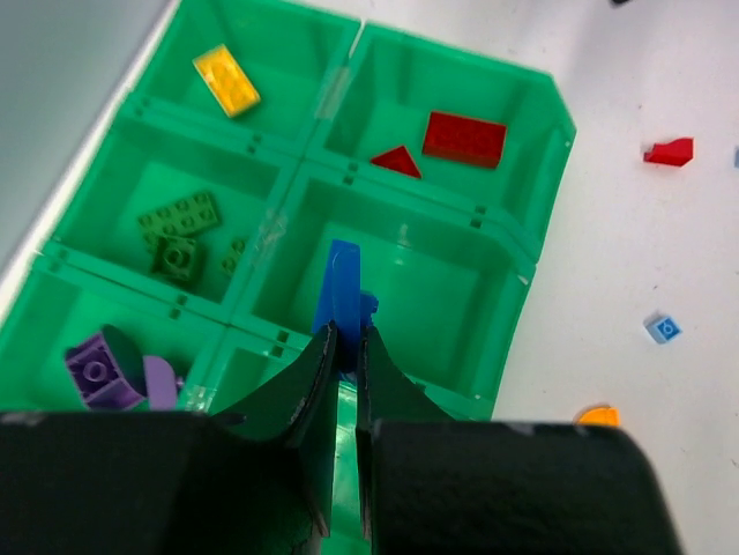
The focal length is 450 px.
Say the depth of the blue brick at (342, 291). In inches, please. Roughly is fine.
Approximately 6 in.
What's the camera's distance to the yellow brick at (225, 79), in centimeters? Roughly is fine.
The yellow brick at (225, 79) sits about 39 cm away.
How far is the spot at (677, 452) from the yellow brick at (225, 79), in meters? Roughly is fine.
Estimated: 0.47 m.
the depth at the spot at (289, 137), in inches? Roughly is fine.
Maybe 16 in.
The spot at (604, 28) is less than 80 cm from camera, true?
yes
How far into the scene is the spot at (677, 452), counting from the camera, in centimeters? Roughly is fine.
The camera is 33 cm from the spot at (677, 452).
